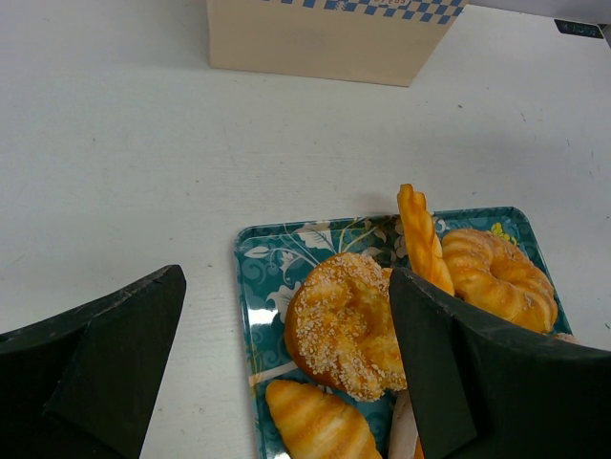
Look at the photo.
Q1. Between the twisted loaf located at (420, 240) and the sesame bun located at (353, 325), which sits closer to the tool tip?
A1. The sesame bun.

Q2. Is 300 millimetres more than the distance from the fingertips to the croissant located at (319, 426)? Yes or no?
A2. Yes.

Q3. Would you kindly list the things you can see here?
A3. I can see several bread or pastry pieces on a patterned teal tray, a beige box with a checkered band, a white table and two dark gripper fingers.

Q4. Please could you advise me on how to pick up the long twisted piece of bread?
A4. Grip it gently around the middle.

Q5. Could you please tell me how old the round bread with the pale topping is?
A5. Sorry, the photo can't show its age.

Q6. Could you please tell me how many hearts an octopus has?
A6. An octopus has three hearts.

